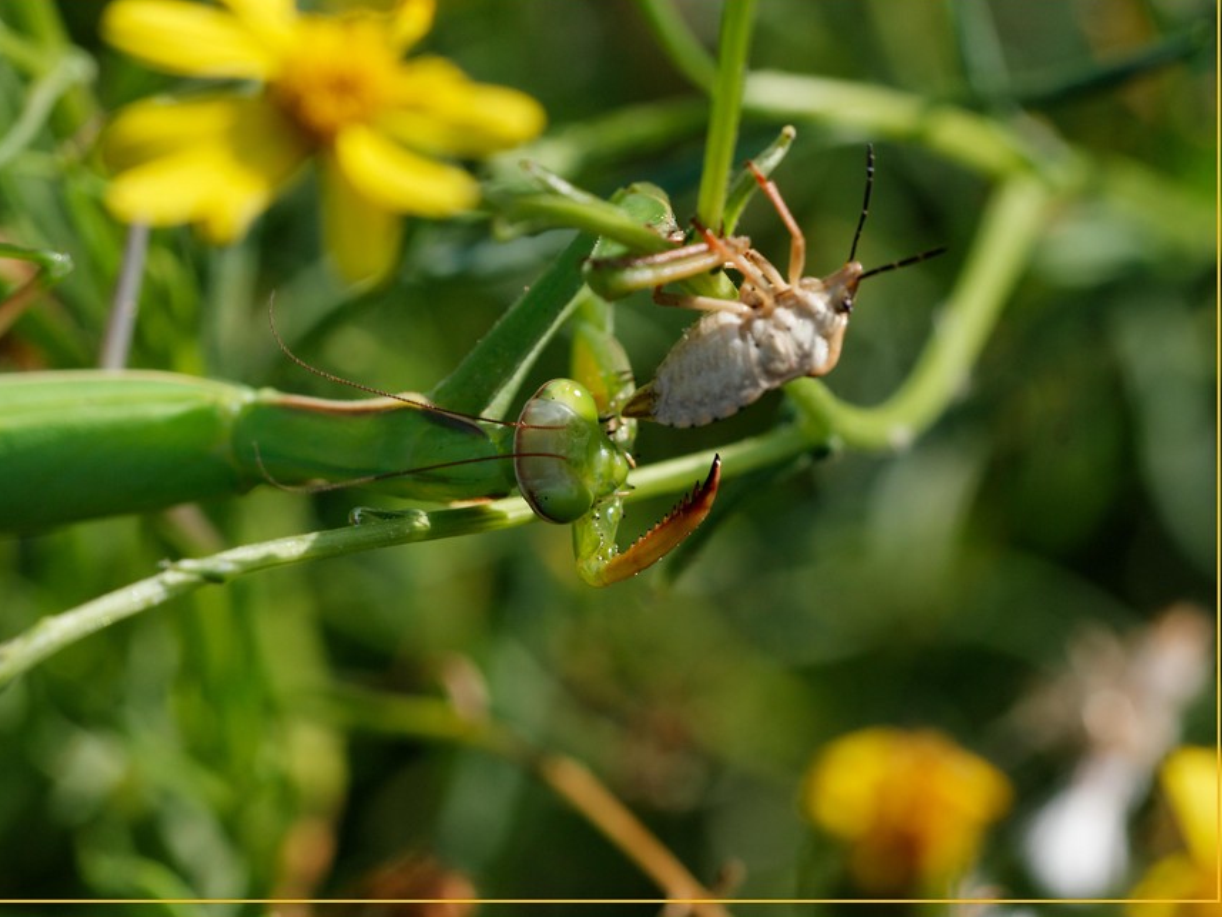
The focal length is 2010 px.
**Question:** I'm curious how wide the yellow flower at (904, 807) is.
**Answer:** 1.6 cm.

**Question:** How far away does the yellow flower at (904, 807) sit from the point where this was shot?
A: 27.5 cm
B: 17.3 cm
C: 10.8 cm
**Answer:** B

